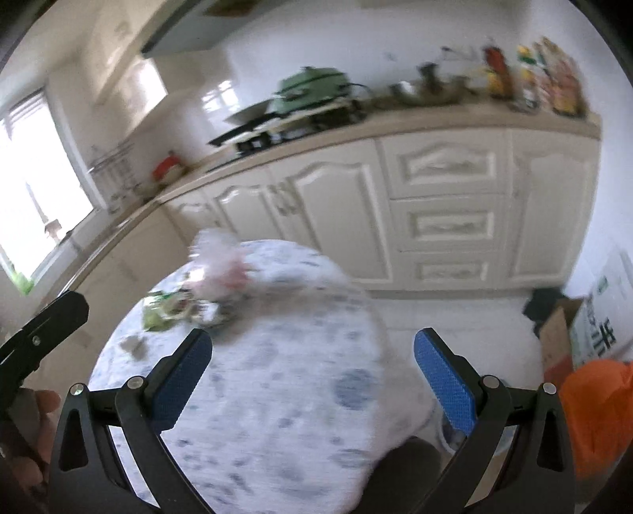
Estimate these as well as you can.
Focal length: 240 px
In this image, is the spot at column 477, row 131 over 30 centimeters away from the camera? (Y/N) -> Y
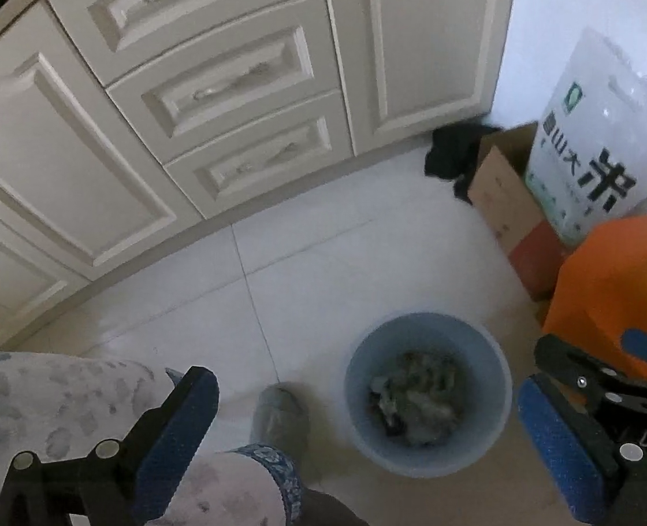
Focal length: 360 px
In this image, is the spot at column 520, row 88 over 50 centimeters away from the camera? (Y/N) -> Y
